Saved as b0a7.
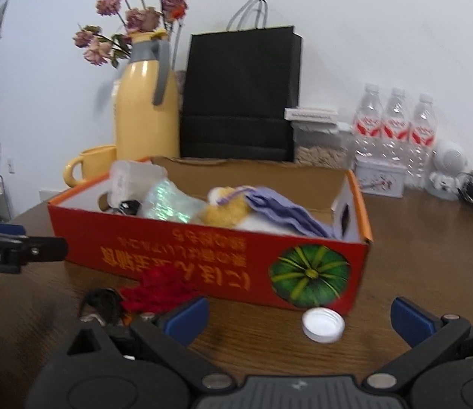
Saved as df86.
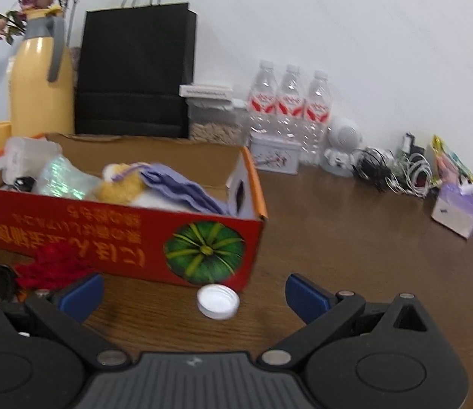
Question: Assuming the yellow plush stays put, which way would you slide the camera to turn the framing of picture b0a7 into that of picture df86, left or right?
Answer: Right.

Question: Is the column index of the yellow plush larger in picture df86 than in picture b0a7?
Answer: No.

